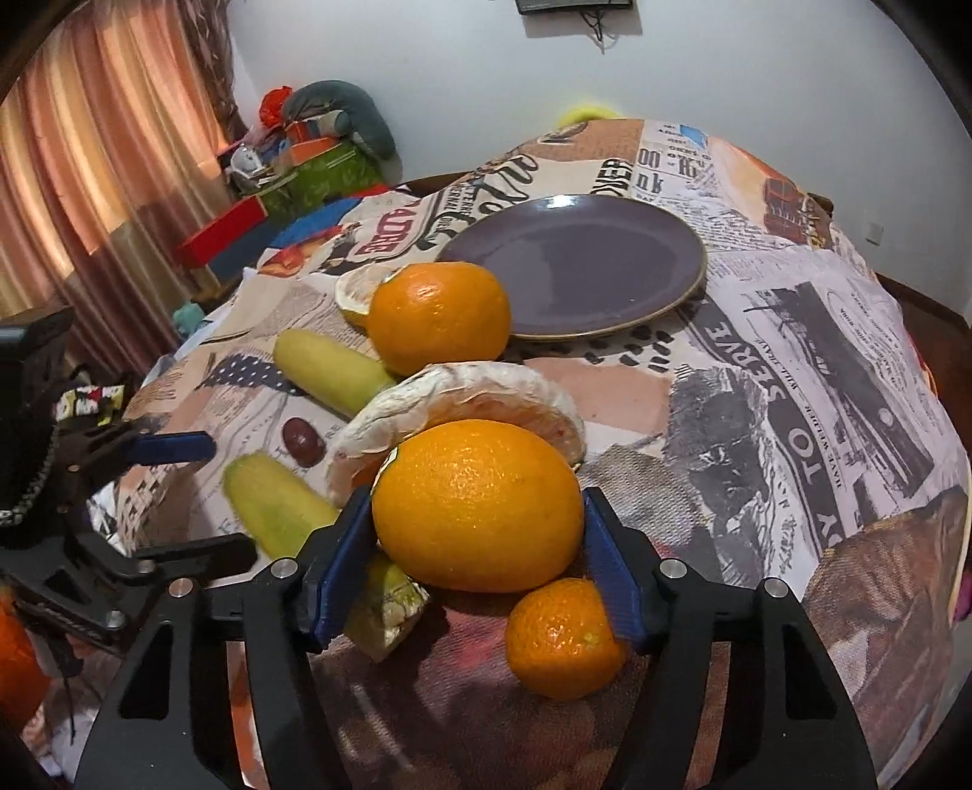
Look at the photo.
(1) If this photo were flipped left to right, which half would the part of the newspaper-print cloth at <771, 429> appear in, right or left?
[A] right
[B] left
Solution: [B] left
(2) Where would the newspaper-print cloth at <771, 429> land, top or bottom, once the image is given a quarter-turn clockwise?
[A] bottom
[B] top
Solution: [A] bottom
